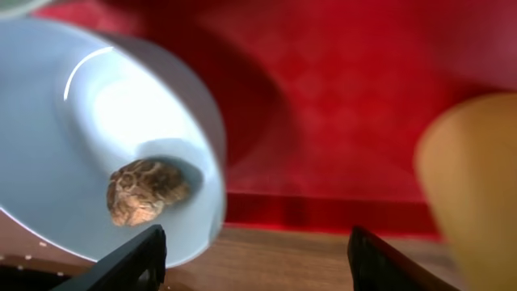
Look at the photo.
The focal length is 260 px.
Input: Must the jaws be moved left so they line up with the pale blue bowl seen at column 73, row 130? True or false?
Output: True
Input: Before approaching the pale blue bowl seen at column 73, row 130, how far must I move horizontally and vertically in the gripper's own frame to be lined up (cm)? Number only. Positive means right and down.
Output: -9.4, -2.1
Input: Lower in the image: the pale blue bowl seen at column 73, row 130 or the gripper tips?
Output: The gripper tips
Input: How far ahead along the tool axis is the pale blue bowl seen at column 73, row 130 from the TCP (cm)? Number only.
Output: 5.1
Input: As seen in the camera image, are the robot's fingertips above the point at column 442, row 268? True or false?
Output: True
